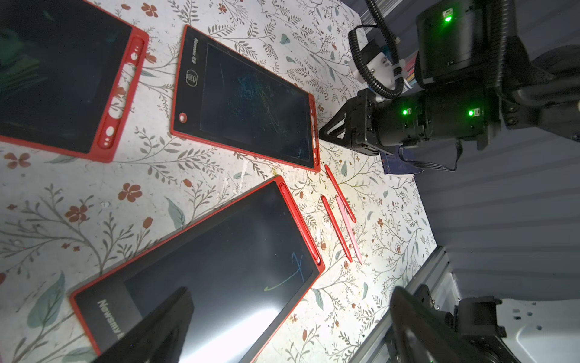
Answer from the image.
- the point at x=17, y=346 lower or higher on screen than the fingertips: lower
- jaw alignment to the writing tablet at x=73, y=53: left by 0.188 m, then up by 0.101 m
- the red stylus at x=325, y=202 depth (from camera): 0.330 m
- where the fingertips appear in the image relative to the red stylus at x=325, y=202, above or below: below
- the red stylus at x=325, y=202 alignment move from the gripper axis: right by 0.057 m, then down by 0.090 m
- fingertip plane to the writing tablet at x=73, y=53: 0.142 m
